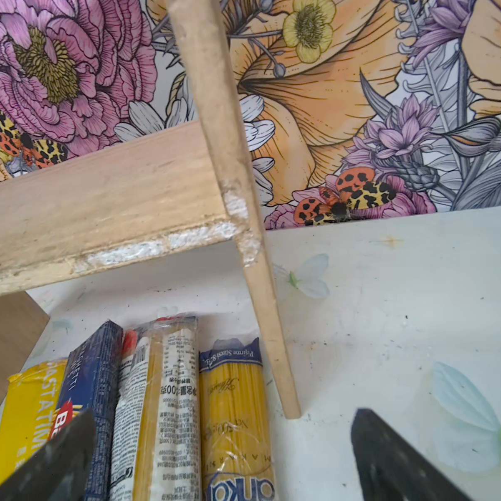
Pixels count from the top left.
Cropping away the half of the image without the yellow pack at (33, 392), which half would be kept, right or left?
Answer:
left
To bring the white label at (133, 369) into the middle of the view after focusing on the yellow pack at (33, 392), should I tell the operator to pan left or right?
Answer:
right
